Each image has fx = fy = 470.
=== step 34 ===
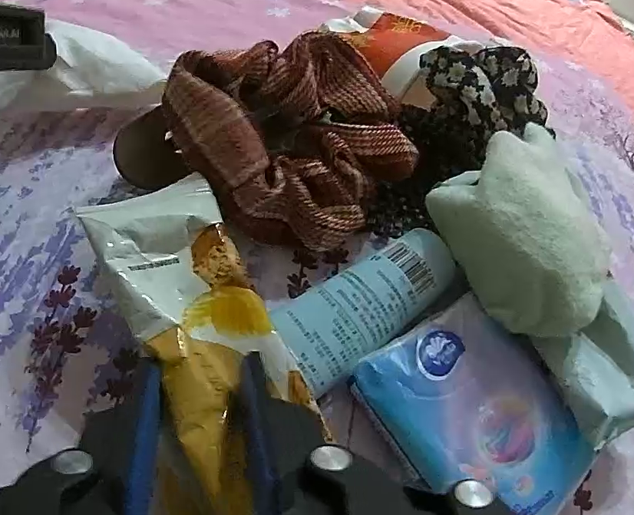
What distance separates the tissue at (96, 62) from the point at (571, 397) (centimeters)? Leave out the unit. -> 23.6
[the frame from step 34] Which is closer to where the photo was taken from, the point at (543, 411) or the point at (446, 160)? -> point at (543, 411)
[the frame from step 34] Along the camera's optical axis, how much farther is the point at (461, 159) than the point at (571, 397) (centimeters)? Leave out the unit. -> 8.4
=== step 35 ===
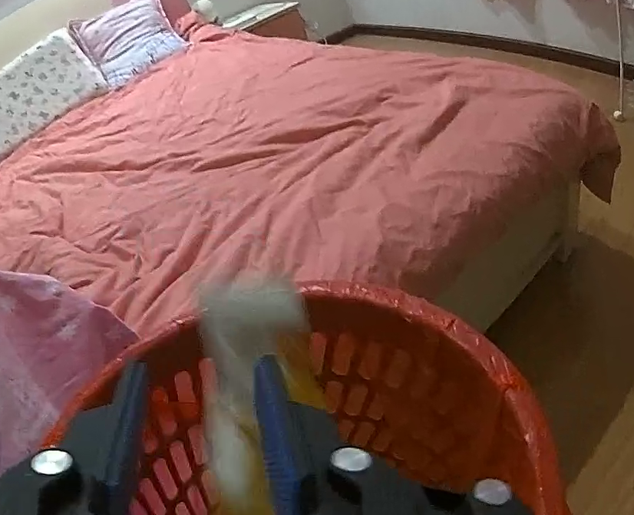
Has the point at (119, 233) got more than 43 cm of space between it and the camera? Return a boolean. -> True
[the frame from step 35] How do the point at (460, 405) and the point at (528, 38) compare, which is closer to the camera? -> point at (460, 405)
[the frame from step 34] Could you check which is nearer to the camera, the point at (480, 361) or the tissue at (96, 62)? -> point at (480, 361)
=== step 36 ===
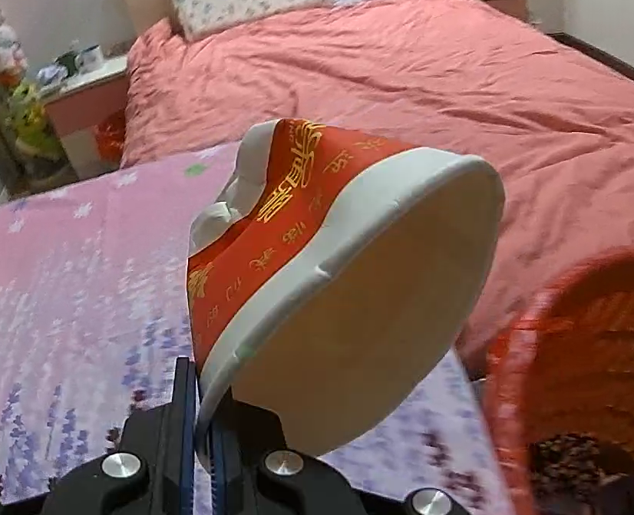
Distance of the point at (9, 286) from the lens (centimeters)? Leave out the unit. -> 31.8
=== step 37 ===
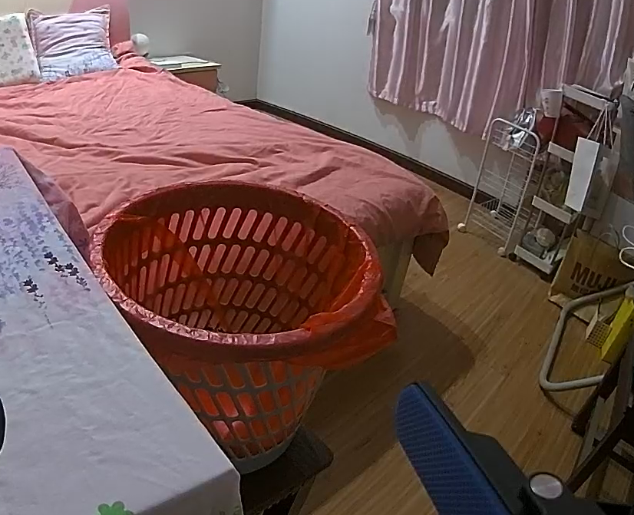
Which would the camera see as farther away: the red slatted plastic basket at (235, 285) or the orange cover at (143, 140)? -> orange cover
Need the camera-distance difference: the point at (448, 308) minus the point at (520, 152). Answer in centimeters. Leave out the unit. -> -26.5
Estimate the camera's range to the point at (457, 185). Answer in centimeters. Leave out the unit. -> 255.5
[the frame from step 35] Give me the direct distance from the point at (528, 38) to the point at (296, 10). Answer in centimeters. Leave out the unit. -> 118.3
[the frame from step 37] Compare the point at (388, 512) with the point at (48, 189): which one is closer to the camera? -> point at (48, 189)
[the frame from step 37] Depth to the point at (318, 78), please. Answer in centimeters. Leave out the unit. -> 293.8
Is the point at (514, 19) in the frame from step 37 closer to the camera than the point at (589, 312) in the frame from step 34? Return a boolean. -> False
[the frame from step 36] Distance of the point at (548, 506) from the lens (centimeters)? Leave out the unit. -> 36.5
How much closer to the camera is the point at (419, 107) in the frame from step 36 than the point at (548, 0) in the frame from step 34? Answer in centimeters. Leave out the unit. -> 49.5
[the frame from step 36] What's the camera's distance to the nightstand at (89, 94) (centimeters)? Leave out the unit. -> 170.3
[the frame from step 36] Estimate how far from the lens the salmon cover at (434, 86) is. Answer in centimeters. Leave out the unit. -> 111.7
